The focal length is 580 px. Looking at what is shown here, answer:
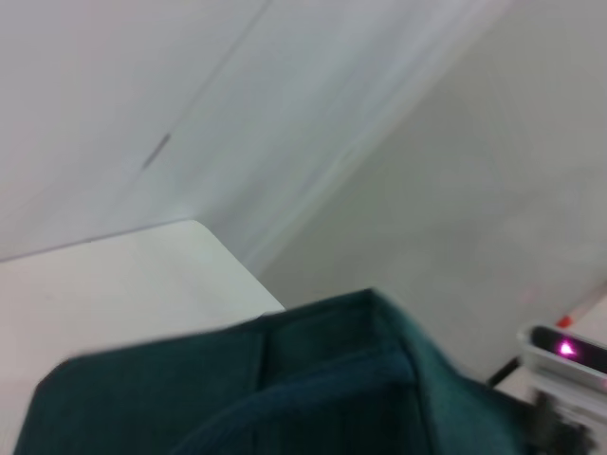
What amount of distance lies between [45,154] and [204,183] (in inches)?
12.20

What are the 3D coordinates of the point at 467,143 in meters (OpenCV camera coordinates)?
(0.434, -0.221, 1.484)

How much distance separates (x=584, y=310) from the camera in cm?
151.4

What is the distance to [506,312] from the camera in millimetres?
1557

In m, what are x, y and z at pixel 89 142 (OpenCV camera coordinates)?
(-0.159, -0.067, 0.447)

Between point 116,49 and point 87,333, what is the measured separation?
0.254 m

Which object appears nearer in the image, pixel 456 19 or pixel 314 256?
pixel 456 19

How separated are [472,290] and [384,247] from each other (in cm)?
26.0

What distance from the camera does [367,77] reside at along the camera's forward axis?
0.890 metres

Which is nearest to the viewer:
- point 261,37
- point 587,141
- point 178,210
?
point 261,37

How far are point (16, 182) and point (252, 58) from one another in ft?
0.775

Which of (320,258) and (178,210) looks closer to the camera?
(178,210)

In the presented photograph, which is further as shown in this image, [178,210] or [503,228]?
[503,228]

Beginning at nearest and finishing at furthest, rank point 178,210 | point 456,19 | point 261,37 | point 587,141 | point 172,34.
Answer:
point 172,34, point 261,37, point 178,210, point 456,19, point 587,141

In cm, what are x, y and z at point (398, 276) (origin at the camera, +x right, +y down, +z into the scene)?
(28.3, 12.9, 160.9)

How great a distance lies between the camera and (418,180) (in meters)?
1.535

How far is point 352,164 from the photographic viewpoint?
1.446 metres

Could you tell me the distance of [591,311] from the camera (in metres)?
1.511

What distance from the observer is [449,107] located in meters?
1.475

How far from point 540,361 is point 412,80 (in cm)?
91.2

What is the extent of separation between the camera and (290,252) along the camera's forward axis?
1.670 metres

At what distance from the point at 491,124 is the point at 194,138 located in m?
1.067

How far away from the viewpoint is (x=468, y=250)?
154.5cm
